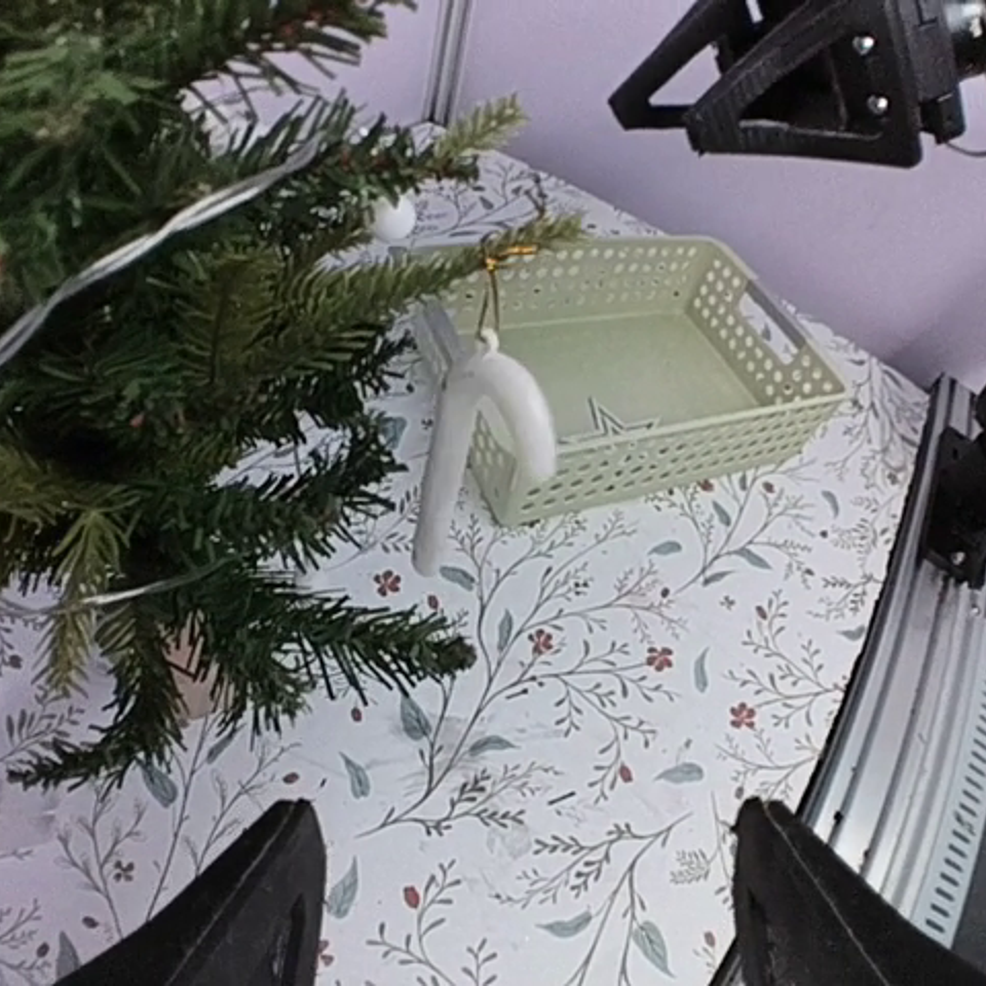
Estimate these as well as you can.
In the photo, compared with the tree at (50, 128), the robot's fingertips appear lower.
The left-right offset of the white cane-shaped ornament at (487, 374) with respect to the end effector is 10 mm left.
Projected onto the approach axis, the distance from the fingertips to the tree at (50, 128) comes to 17 mm.
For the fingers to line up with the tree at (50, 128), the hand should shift 61 mm left.
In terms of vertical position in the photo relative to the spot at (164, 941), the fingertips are further up.
